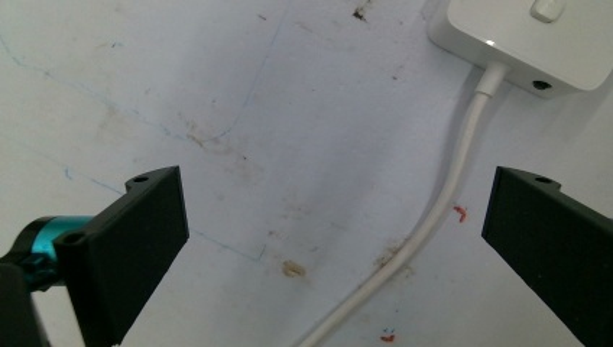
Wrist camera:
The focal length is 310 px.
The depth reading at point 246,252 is 8 in.
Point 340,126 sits 8 in from the camera.
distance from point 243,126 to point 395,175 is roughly 4 in
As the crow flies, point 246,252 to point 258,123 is 3 in.
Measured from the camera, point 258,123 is 8 in away.
